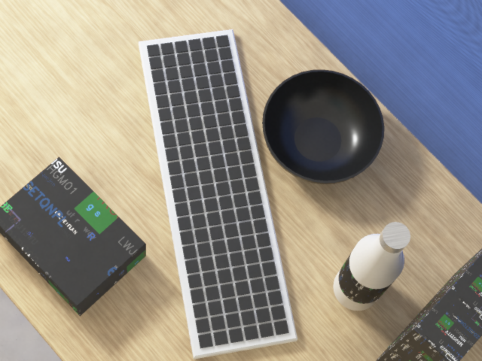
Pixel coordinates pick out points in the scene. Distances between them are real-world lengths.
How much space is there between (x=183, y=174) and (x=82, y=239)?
16.4 cm

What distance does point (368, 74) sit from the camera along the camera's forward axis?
5.606 feet

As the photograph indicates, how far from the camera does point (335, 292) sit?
130.3 cm

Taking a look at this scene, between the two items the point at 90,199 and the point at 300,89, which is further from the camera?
the point at 300,89

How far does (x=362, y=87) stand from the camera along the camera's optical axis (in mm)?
1353

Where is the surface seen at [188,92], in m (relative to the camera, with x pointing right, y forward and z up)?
(-0.069, 1.370, 0.116)

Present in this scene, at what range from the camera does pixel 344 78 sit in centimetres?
135.9

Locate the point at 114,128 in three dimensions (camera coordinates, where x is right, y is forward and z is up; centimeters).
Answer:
(-16.6, 136.3, 6.9)

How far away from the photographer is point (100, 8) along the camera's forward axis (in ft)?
4.662

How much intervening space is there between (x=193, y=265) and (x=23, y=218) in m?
0.217

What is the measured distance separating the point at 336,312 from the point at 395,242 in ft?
0.767

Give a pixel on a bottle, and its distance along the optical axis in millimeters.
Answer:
(372, 267), 1156 millimeters

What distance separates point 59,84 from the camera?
1.378 meters

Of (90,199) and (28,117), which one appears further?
(28,117)

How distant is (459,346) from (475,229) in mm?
312

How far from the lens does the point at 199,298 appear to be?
1277 millimetres

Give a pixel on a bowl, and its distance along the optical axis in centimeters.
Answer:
[323, 126], 138.3 centimeters

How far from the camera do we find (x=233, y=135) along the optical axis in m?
1.354
